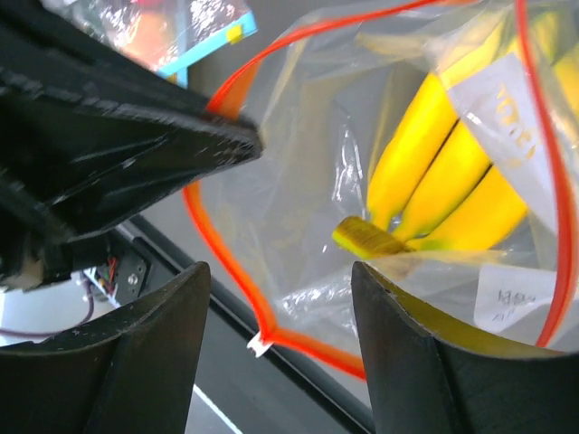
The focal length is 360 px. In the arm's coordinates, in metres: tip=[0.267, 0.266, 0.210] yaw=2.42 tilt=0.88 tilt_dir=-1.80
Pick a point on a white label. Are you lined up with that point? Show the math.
White label: at (493, 103)
Where the gripper would land if lowered vertically: (349, 238)
Gap right in the image ≈ 0.075 m
Gap up in the image ≈ 0.080 m
Image right, in the arm's axes = (cos(yaw), sin(yaw)) = (cos(2.42), sin(2.42)) = (-0.751, 0.661)
Image up, in the arm's axes = (-sin(yaw), cos(yaw)) = (-0.661, -0.751)
Move = gap right · image right + gap up · image up = 0.075 · (-0.751, 0.661) + 0.080 · (-0.661, -0.751) = (-0.109, -0.011) m
Goal = tip + move = (0.267, 0.266) + (-0.109, -0.011) = (0.158, 0.255) m
Length of the move = √((-0.109)² + (-0.011)²) = 0.110 m
Lined up (within 0.02 m)? 0.110 ≥ 0.02, so no
